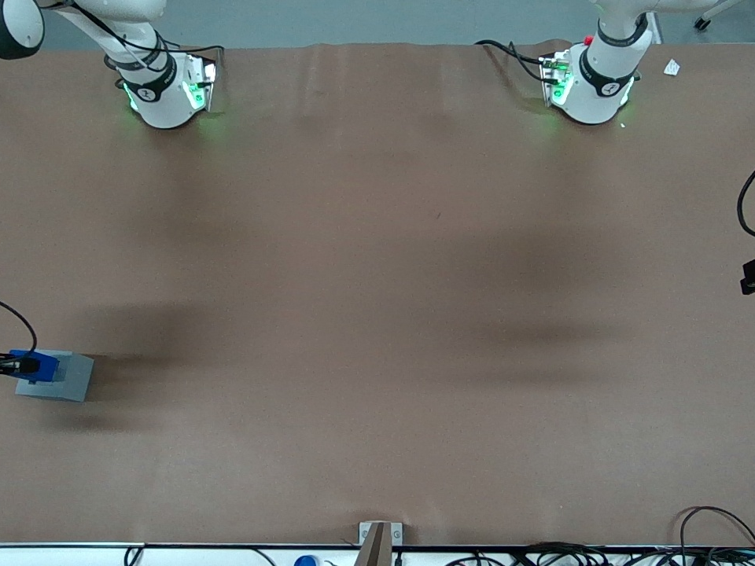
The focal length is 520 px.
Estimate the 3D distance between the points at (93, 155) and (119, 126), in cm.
9.8
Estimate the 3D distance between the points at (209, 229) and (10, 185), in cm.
50.5
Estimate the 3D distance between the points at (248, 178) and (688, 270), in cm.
102.3
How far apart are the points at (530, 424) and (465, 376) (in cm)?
15.5
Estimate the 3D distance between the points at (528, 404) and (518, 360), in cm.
9.0
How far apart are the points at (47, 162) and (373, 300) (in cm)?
87.5
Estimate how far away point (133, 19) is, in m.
1.07
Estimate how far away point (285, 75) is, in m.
1.35
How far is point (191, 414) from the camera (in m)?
1.05
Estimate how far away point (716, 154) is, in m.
1.24
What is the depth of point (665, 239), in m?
1.16
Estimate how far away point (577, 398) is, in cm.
104.2
